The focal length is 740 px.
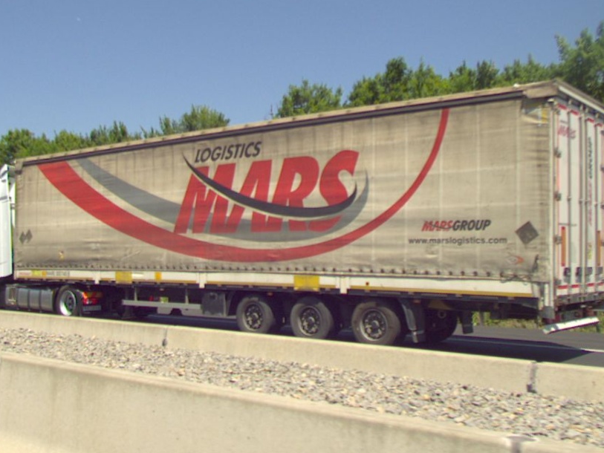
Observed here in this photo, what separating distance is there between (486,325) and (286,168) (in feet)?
14.7

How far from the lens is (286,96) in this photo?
55236mm

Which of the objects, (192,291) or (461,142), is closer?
(461,142)

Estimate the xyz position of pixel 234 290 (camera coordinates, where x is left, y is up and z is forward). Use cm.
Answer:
(130, -120, 1411)

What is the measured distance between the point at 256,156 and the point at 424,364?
494 centimetres

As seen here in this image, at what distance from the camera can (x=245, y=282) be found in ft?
45.8

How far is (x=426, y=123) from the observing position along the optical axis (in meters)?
12.0

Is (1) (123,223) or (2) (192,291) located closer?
(2) (192,291)

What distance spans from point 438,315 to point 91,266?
27.2 feet

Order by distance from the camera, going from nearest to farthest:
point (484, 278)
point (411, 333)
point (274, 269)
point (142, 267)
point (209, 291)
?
1. point (484, 278)
2. point (411, 333)
3. point (274, 269)
4. point (209, 291)
5. point (142, 267)

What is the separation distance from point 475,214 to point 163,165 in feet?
22.5

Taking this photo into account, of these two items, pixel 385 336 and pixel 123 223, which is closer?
pixel 385 336

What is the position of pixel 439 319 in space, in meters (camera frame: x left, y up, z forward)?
(-2.22, -1.48, 12.36)

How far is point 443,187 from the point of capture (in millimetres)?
11727

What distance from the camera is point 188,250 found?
48.9ft

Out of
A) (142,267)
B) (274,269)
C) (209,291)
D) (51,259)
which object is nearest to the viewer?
(274,269)

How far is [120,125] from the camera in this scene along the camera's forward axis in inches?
2716

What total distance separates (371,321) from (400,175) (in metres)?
2.59

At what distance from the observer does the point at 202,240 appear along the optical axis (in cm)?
1468

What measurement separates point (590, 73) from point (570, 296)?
117ft

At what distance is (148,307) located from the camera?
16057mm

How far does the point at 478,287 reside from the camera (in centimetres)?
1135

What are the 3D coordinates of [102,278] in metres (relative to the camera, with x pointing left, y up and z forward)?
(4.54, -1.15, 16.45)
